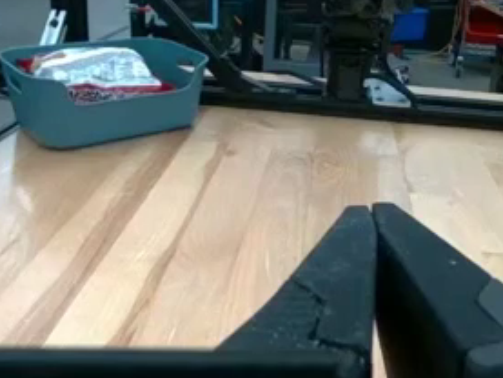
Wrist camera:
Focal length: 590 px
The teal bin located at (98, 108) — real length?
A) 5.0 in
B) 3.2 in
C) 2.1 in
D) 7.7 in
D
